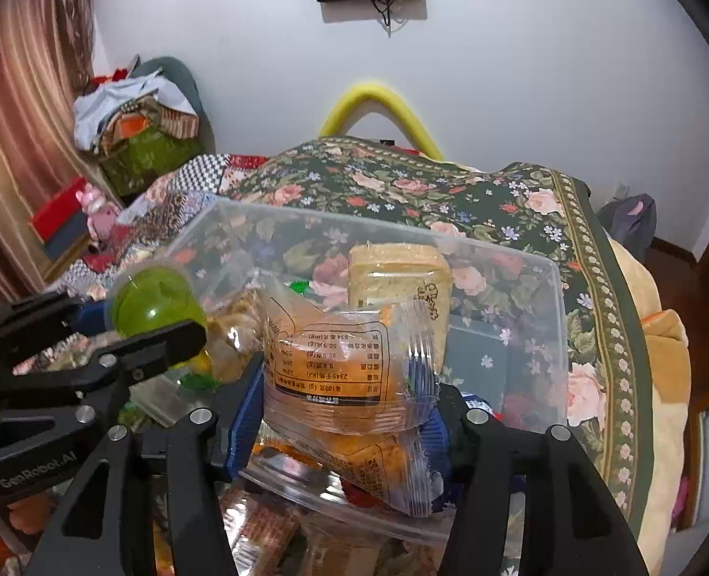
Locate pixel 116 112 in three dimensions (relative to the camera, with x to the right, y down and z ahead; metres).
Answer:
(-1.052, -0.798, 0.827)

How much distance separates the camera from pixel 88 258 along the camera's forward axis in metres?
0.644

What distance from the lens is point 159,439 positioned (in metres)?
0.062

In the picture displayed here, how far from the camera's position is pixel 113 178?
1087 mm

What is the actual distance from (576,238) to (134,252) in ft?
2.946

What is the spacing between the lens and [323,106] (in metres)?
1.132

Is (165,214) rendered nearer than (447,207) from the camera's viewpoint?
No

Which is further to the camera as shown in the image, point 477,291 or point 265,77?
point 265,77

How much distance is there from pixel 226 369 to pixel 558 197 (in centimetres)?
43.6

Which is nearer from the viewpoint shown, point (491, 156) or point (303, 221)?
point (303, 221)

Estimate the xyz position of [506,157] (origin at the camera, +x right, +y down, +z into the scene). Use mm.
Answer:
(674, -565, 1088)

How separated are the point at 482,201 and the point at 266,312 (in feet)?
1.154

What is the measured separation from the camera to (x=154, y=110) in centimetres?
96.1

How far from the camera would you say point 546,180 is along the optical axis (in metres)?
0.354

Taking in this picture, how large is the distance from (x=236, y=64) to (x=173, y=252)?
1.384 meters

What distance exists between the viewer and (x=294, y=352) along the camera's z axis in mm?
93

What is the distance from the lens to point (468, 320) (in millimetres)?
214

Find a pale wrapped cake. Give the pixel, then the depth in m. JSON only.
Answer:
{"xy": [400, 277], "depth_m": 0.147}
